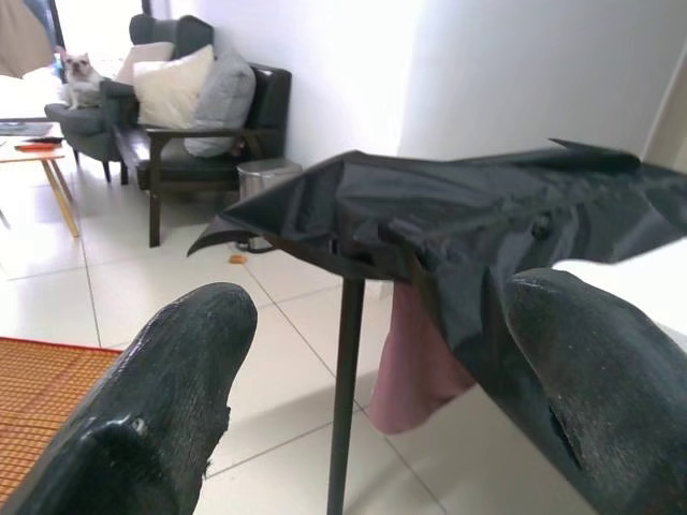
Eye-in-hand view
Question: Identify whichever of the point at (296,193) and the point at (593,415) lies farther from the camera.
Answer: The point at (296,193)

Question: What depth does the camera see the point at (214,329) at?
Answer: 7.6 cm

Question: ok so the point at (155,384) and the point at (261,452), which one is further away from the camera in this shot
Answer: The point at (261,452)

